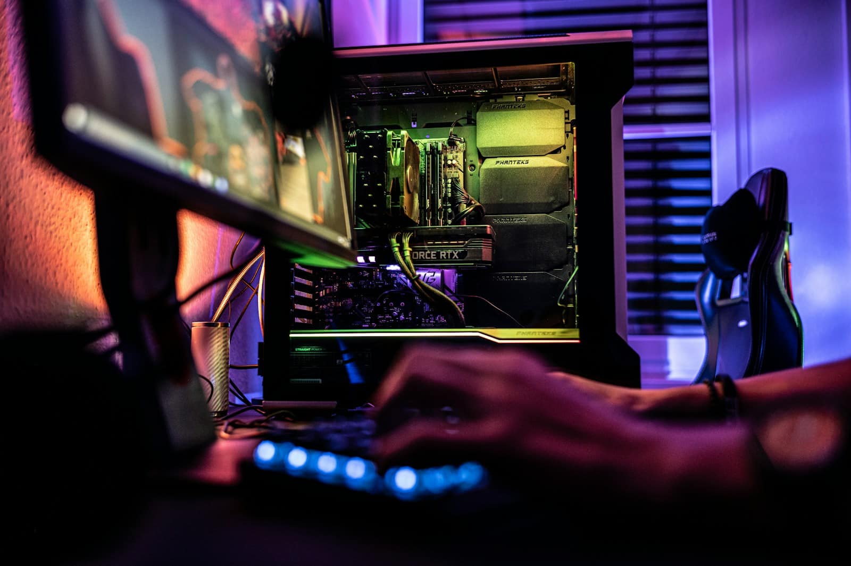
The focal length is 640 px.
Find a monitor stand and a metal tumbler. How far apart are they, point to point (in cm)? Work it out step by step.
Monitor stand: pixel (151, 322), depth: about 58.3 cm
Metal tumbler: pixel (213, 362), depth: about 80.6 cm
Gap across the image: about 6.6 cm
Depth gap = 80.6 - 58.3 = 22.3 cm
Total distance = sqrt(gap across the image^2 + depth gap^2) = sqrt(6.6^2 + 22.3^2) = 23.3 cm
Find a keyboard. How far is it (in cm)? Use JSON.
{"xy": [355, 464], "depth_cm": 40.5}
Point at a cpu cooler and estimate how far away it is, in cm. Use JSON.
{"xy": [386, 178], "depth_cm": 96.6}
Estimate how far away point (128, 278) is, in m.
0.562
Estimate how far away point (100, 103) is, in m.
0.396
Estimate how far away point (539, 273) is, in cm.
106.3
